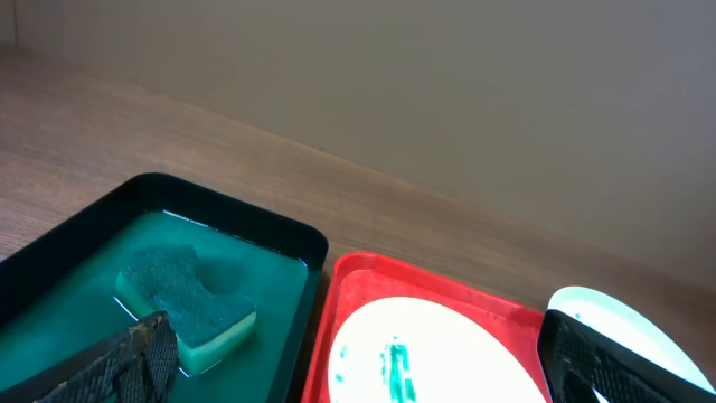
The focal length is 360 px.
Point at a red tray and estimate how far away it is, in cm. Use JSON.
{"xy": [374, 278], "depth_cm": 38.1}
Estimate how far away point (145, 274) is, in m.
0.253
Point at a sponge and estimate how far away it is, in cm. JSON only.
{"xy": [158, 286], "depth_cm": 25.1}
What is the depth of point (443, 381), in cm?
30.0
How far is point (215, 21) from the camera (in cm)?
53.3
